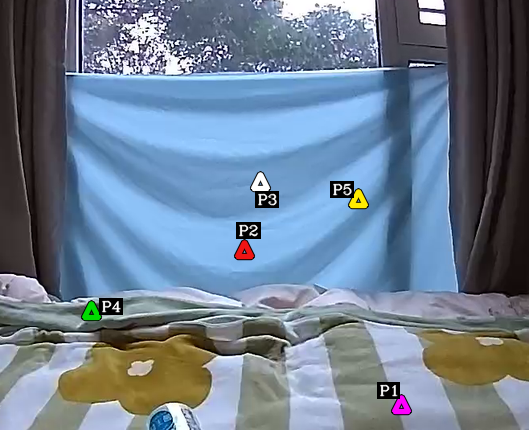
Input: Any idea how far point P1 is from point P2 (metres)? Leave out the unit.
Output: 0.76
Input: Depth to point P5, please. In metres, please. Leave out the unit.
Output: 1.30
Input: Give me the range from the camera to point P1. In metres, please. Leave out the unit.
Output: 0.58
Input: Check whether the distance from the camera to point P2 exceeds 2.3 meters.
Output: no
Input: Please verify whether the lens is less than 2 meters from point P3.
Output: yes
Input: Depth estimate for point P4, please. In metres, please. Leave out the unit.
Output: 0.88
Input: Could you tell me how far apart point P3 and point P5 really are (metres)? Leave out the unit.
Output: 0.26
